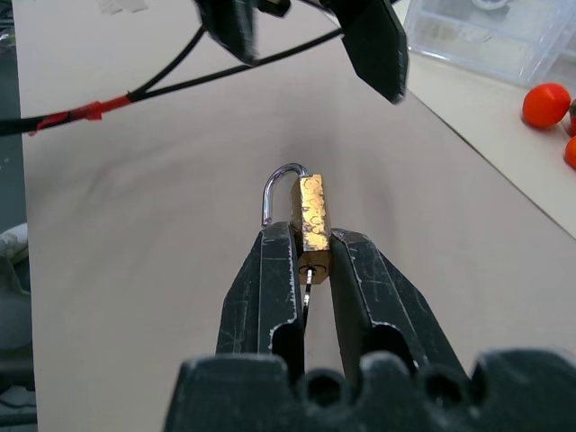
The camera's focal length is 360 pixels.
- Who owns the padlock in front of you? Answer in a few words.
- I can't tell from the photo.
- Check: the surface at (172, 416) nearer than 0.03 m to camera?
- No
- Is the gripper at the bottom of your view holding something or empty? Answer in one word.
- Holding
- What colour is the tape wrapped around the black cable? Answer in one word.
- Red
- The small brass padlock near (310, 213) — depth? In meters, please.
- 0.097 m
